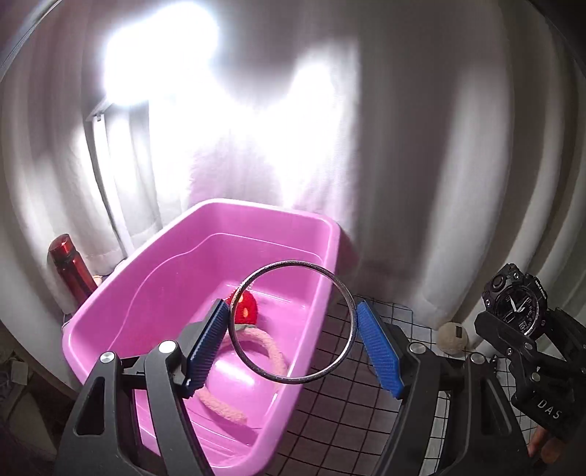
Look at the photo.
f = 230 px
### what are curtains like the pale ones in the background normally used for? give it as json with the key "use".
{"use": "blocking light and giving privacy"}

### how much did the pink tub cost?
i can't tell what the pink tub cost from a photo.

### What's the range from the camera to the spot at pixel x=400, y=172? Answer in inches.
12.2

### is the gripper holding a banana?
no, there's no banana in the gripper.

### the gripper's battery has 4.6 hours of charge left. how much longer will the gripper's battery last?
the gripper's battery has 4.6 hours left.

